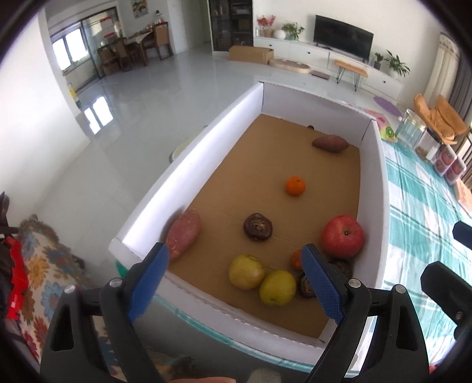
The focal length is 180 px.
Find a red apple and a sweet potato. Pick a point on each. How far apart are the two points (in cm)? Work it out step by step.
Red apple: pixel (343, 236), depth ~ 21.4 cm
Sweet potato: pixel (184, 230), depth ~ 24.7 cm
Gap in the image plane ~ 22.0 cm
Depth gap = 24.7 - 21.4 = 3.3 cm
Straight-line distance = sqrt(gap in the image plane**2 + depth gap**2) = sqrt(22.0**2 + 3.3**2) = 22.2 cm
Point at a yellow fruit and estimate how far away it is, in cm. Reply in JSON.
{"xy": [246, 273], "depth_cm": 21.1}
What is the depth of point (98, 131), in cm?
141.9
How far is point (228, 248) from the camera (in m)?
0.267
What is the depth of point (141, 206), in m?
0.203
